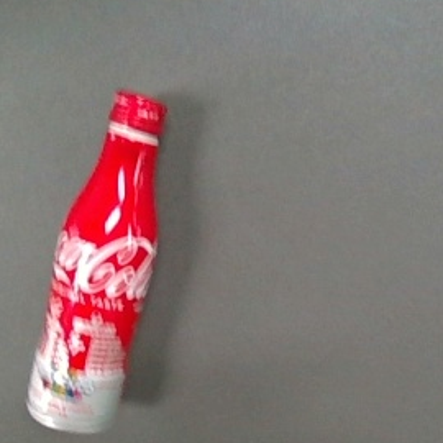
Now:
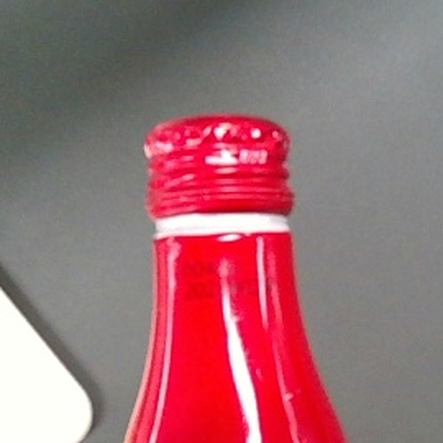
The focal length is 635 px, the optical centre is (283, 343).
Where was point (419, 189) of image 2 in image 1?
[367, 125]
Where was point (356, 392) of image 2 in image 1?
[231, 385]
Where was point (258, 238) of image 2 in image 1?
moved
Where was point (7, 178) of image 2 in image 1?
out of view
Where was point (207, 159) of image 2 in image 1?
moved
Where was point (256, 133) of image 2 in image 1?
moved
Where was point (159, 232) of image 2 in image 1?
moved
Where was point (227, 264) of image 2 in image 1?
moved
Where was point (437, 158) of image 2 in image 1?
[401, 86]
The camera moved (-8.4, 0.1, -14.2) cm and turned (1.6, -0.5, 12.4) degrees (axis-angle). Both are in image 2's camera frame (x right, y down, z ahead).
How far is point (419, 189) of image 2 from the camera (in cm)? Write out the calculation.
In image 1: (367, 125)
Lens distortion: small
With the camera's turn undone = (367, 125) rotated by (-1.6, 0.5, -12.4) degrees = (325, 131)
Disparity in x = 325 - 419 = -94 px
Pixels from centre = 325 - 283 = 42 px
Depth = (focal length · move right - pixels from centre · move ahead) / disparity = (635 · (-8.4) - 42 · (-14.2)) / (-94) = (-5334 - (-596.4)) / (-94) = -4737.6 / (-94) = 50.4 cm
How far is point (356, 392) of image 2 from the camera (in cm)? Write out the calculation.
In image 1: (231, 385)
Lens distortion: small
With the camera's turn undone = (231, 385) rotated by (-1.6, 0.5, -12.4) degrees = (249, 412)
Disparity in x = 249 - 356 = -107 px
Pixels from centre = 249 - 283 = -34 px
Depth = (focal length · move right - pixels from centre · move ahead) / disparity = (635 · (-8.4) - (-34) · (-14.2)) / (-107) = (-5334 - 482.8) / (-107) = -5816.8 / (-107) = 54.4 cm
